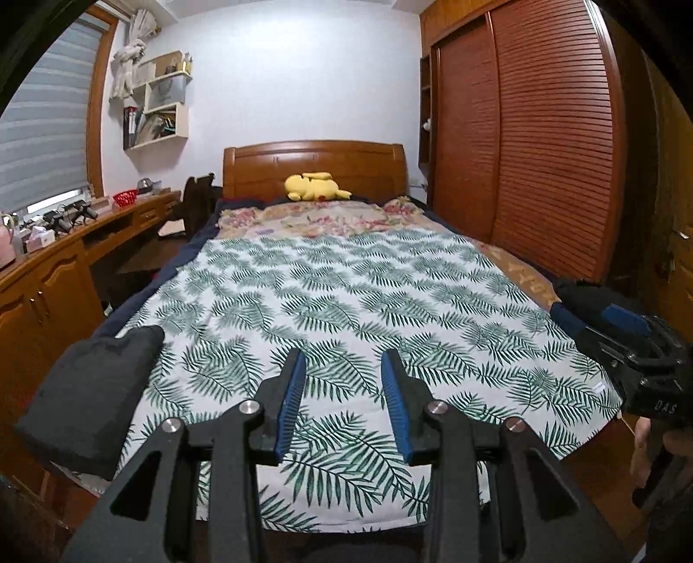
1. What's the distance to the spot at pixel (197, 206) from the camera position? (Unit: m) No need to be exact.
Maybe 1.3 m.
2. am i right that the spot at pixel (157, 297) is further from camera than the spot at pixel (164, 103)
no
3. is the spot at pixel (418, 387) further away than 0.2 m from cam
no
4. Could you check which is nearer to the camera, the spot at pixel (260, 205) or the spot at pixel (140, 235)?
the spot at pixel (140, 235)
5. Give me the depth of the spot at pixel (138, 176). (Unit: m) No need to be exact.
About 1.6 m.
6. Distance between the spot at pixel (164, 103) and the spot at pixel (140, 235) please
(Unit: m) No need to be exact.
~1.1 m
